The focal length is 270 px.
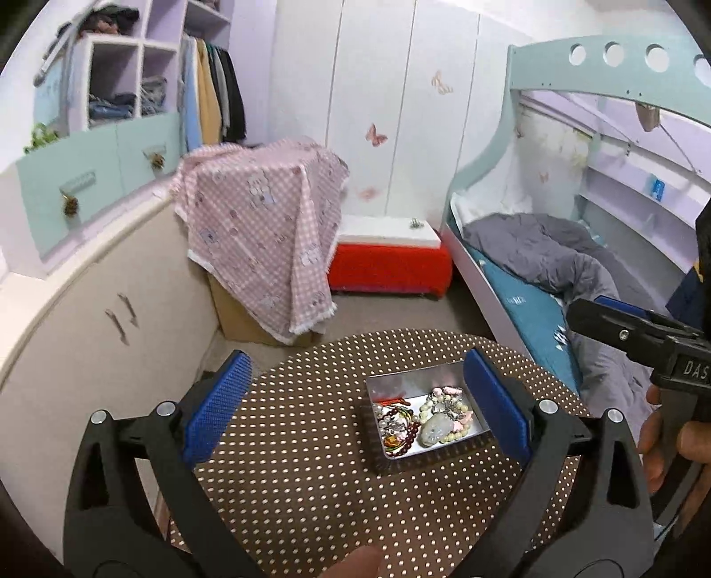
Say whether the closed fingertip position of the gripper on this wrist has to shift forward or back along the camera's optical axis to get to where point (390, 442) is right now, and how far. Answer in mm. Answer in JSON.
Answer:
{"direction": "forward", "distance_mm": 125}

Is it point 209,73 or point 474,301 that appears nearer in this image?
point 209,73

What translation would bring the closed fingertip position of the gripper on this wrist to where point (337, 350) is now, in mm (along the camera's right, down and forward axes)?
(-26, 69, 245)

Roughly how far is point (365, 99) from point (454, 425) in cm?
151.5

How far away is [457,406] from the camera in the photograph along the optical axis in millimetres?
297

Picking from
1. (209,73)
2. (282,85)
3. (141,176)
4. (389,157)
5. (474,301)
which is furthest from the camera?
(474,301)

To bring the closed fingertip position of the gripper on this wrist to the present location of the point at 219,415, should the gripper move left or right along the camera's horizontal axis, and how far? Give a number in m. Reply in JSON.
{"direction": "left", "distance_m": 0.049}

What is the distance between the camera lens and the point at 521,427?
0.06 meters

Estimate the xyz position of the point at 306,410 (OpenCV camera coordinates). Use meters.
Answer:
(-0.059, 0.158, 0.291)

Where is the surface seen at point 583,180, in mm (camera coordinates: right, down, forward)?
(1720, -720, 1459)

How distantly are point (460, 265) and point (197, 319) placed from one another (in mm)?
1312

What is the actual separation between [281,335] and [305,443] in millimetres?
924

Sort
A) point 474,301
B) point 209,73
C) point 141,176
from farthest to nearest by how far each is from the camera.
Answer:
point 474,301
point 209,73
point 141,176

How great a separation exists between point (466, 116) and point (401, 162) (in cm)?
49.5

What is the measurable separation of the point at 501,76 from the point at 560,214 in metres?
1.10

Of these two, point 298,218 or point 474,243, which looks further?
point 474,243

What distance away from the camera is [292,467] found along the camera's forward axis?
0.23 meters

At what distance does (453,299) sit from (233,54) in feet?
6.34

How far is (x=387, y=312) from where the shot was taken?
150.3 centimetres

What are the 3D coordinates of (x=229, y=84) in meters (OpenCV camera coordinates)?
(-0.602, -0.909, 0.968)

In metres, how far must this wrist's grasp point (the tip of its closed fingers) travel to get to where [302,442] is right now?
0.20

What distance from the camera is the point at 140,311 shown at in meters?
0.60

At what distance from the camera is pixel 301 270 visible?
900 mm

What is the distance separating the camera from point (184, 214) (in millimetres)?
794

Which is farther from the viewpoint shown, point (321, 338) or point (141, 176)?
point (321, 338)

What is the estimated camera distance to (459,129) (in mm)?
1367

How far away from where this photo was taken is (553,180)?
1493 mm
